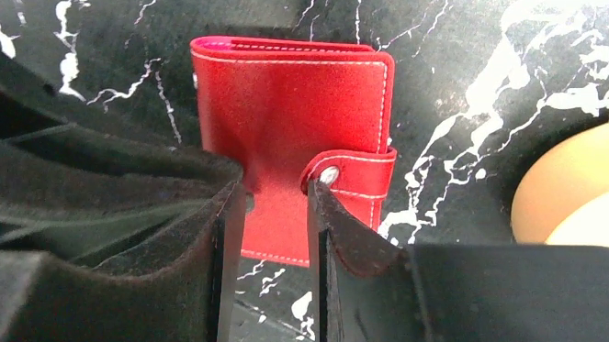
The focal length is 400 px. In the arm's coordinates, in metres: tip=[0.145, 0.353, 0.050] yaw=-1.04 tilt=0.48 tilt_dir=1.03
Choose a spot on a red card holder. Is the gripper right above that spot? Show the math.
Red card holder: at (295, 95)
Going straight down, the gripper lands at: (286, 165)
Gap right in the picture ~ 0.005 m
Gap up in the picture ~ 0.032 m
Picture right, in the arm's axes = (cos(yaw), sin(yaw)) = (cos(-1.04), sin(-1.04)) = (0.506, -0.862)
Picture up, in the arm's axes = (-sin(yaw), cos(yaw)) = (0.862, 0.506)
Move = gap right * picture right + gap up * picture up = 0.005 * (0.506, -0.862) + 0.032 * (0.862, 0.506) = (0.030, 0.012) m
Goal = tip + move = (0.145, 0.353) + (0.030, 0.012) = (0.175, 0.365) m
Distance to move = sqrt(0.030**2 + 0.012**2) = 0.032 m
Lined up (within 0.02 m)? 0.032 >= 0.02, so no
